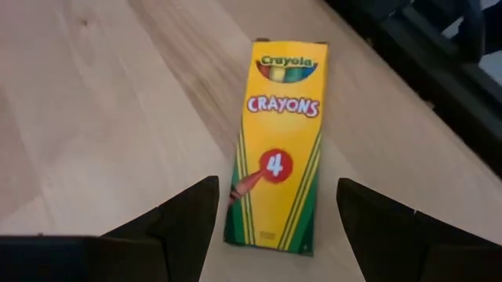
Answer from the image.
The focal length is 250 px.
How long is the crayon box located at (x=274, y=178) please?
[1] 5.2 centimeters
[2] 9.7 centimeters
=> 2
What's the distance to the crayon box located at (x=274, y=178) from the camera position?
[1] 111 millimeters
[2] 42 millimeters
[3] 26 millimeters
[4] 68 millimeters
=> 1
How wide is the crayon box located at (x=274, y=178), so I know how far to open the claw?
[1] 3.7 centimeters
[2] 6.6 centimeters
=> 1
